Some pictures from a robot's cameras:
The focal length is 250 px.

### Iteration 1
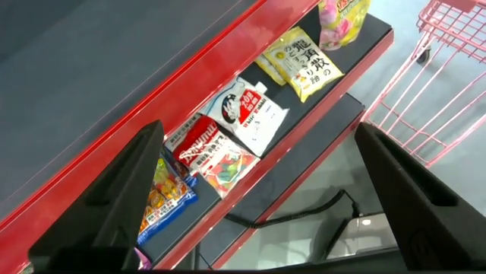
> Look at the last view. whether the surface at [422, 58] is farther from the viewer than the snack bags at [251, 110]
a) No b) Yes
b

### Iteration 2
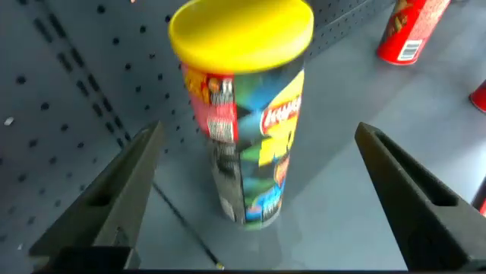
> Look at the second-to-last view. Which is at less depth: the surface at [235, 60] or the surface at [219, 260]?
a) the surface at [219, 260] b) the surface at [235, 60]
b
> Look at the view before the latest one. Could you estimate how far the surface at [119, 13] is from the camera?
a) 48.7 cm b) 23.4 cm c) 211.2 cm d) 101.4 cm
b
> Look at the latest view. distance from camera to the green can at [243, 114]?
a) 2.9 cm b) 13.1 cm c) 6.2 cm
b
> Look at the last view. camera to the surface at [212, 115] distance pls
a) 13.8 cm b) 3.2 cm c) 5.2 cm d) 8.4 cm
a
